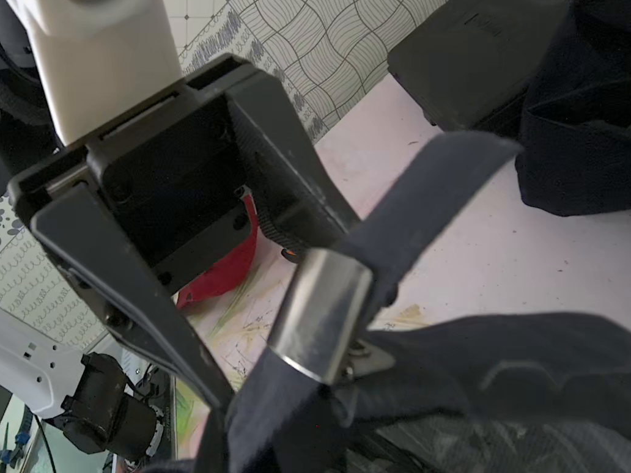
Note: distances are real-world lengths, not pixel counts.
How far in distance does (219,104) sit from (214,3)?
53.6cm

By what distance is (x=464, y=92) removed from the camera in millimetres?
451

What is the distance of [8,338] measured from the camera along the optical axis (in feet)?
1.273

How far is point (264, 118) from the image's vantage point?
13.7cm

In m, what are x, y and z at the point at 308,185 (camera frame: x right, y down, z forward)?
(-0.003, -0.015, 0.128)

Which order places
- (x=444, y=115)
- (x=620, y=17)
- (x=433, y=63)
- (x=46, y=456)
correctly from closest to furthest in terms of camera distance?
(x=620, y=17)
(x=444, y=115)
(x=433, y=63)
(x=46, y=456)

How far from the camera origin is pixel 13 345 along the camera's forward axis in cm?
39.1

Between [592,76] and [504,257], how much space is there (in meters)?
0.152

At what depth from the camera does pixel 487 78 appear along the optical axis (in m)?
0.441

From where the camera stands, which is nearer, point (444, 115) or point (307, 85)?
point (444, 115)

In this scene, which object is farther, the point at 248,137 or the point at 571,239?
the point at 571,239

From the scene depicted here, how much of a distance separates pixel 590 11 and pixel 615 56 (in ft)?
0.127

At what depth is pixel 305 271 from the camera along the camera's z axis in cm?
7.9

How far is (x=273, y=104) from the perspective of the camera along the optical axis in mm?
141

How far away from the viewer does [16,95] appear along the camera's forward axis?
18.0 cm

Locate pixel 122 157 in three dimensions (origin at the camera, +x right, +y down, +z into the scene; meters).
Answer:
(-0.064, -0.025, 0.125)

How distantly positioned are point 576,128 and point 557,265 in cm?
11.6

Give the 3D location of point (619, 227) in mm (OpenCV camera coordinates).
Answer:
(219, -10, 365)

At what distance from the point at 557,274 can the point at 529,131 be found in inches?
4.48

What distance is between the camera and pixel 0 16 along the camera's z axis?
0.149 metres

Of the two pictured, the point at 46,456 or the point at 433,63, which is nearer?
the point at 433,63

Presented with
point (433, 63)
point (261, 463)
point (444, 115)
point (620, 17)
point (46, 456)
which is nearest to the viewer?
point (261, 463)

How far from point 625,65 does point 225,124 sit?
37.0 centimetres
